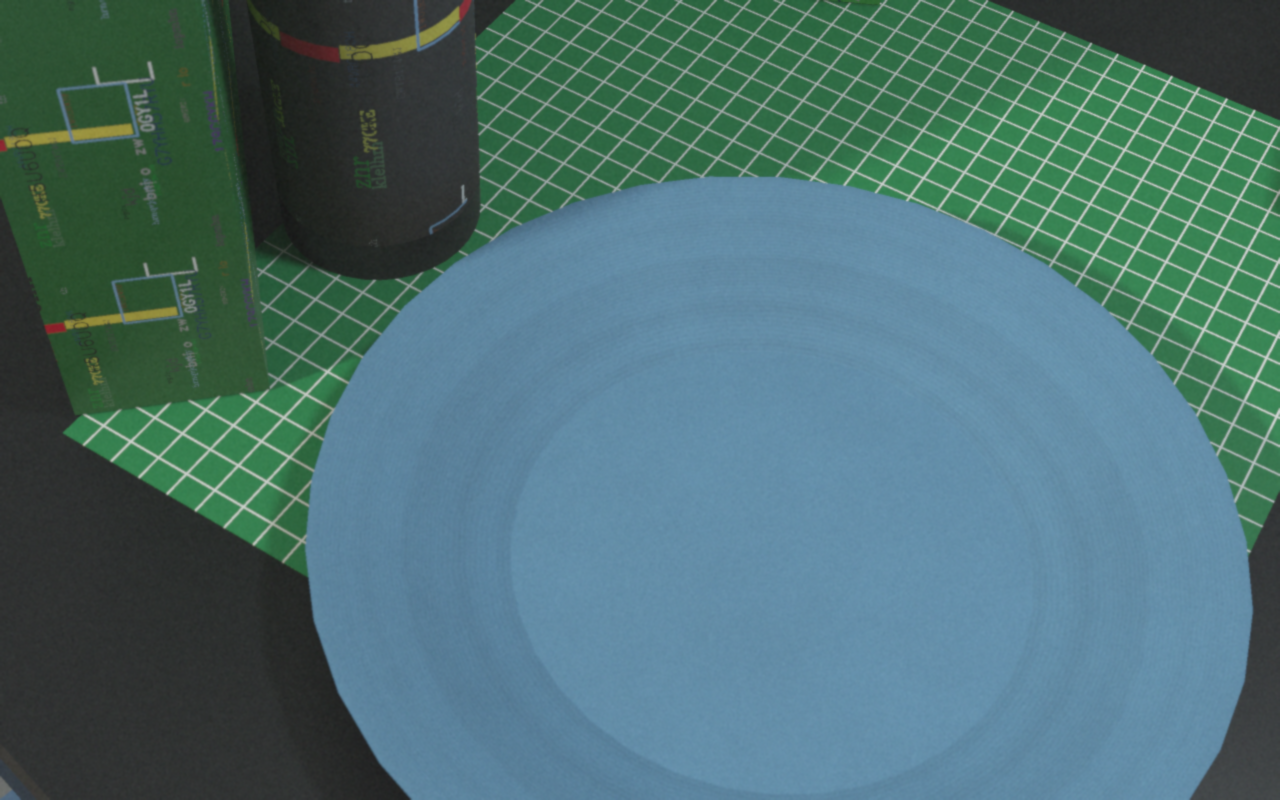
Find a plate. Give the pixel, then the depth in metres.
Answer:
(773, 518), 0.473 metres

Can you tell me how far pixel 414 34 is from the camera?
455mm

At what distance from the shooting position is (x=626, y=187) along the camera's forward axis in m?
0.55

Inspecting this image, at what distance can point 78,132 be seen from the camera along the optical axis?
0.41 meters

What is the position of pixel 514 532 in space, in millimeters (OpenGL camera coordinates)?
(-33, -35, -466)

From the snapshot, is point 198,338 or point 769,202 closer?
point 198,338

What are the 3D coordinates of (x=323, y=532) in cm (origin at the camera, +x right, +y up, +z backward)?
(-7.9, -3.3, -44.0)

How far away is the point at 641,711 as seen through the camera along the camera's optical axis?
0.44 m

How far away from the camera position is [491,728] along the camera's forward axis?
1.385 feet

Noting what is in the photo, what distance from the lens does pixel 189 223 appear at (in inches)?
17.28

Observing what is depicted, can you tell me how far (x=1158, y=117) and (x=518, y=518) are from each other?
0.873ft

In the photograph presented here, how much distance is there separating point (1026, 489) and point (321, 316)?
0.681ft

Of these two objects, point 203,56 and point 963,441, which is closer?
point 203,56

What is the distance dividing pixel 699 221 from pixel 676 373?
0.158ft

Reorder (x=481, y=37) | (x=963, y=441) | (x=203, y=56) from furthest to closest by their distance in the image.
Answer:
(x=481, y=37) > (x=963, y=441) > (x=203, y=56)

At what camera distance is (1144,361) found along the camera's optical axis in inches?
19.18

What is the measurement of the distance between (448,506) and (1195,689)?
194 millimetres

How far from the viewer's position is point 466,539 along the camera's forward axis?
1.508 feet
